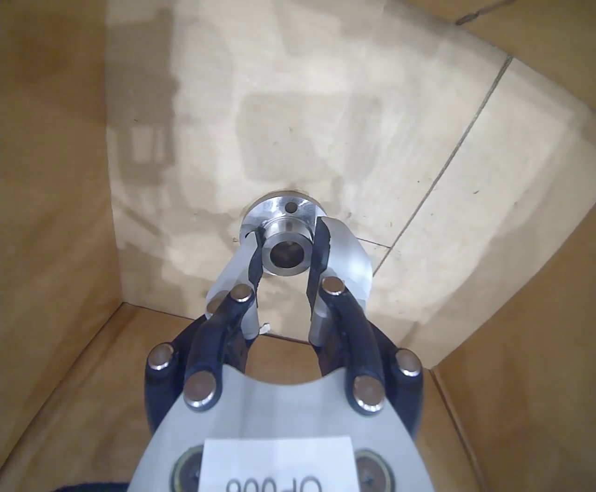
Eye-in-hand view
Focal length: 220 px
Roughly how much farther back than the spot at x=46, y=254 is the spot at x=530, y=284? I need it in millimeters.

64mm

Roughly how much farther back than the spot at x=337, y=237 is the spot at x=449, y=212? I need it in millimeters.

22mm

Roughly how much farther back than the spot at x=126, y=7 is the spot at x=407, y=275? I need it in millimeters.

69mm

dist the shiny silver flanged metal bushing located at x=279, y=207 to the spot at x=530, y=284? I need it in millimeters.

200mm

